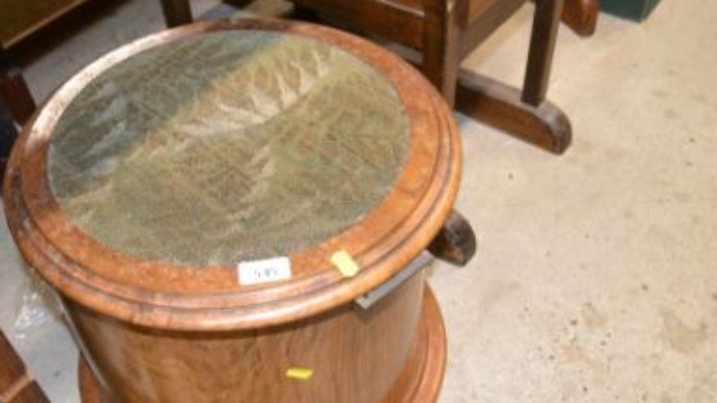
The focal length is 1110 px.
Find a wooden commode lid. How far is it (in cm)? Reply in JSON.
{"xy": [233, 175], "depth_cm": 105.7}
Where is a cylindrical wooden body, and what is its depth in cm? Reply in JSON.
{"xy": [259, 349], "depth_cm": 103.1}
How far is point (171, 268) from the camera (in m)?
0.99
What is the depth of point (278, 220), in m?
1.02
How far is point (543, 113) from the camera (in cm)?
174.6
